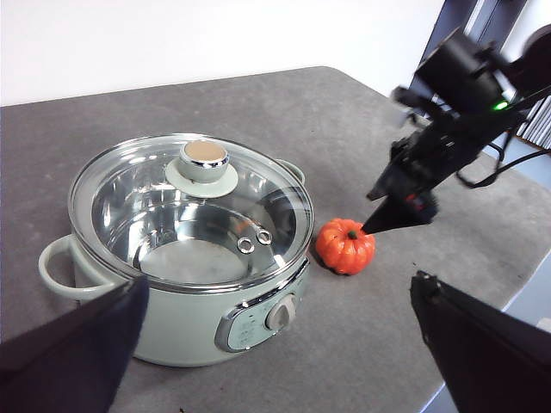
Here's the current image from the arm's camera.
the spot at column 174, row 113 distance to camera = 31.6 in
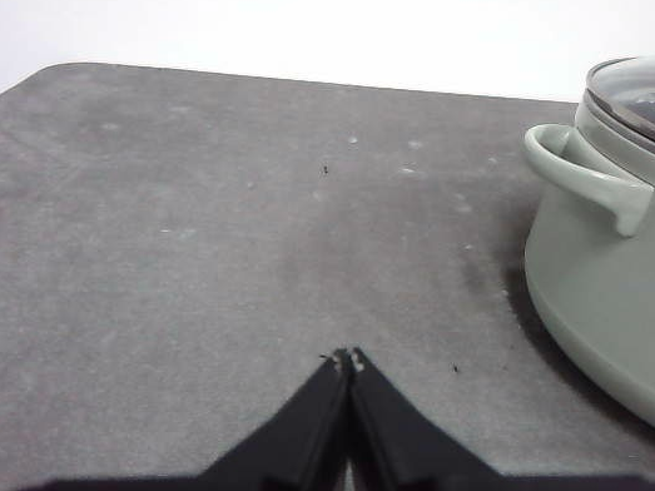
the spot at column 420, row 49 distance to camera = 29.8 in
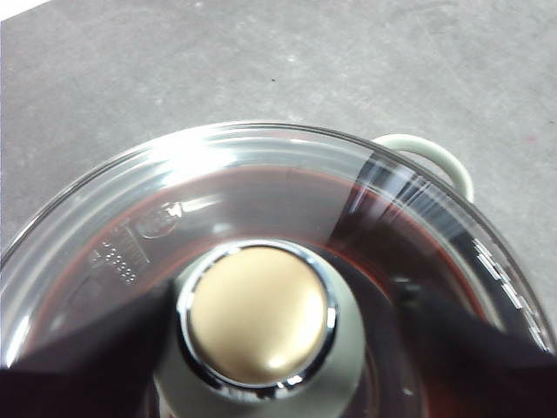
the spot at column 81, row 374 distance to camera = 3.1 in
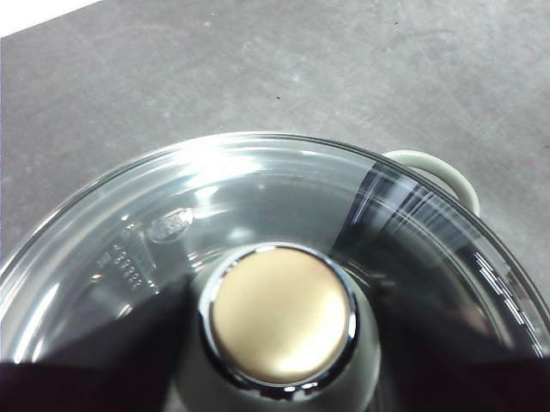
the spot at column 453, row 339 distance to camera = 3.4 in
